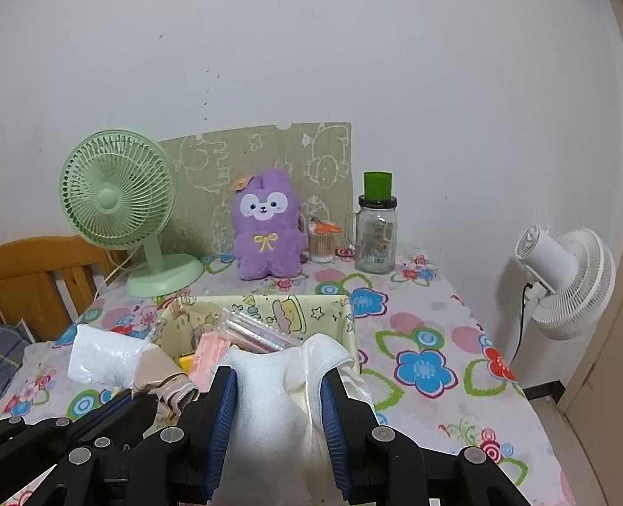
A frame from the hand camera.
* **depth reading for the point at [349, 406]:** 0.09m
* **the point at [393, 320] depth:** 0.44m
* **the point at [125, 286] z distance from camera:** 0.57m
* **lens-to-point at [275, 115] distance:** 0.60m
